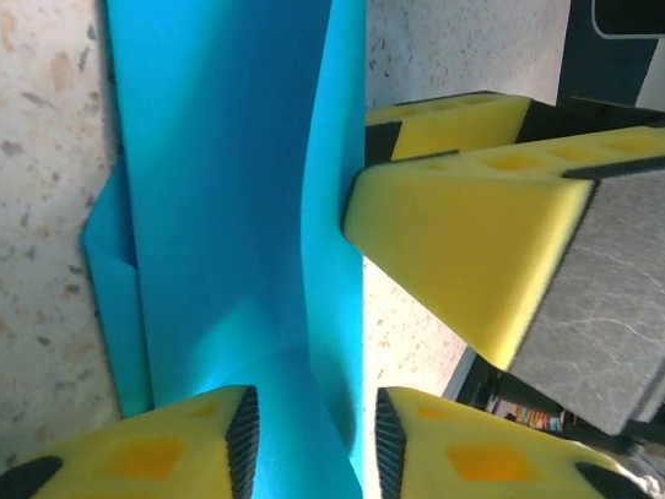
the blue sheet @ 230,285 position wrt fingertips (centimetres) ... 1.9 to the left; 1.7 up; 1.9 forward
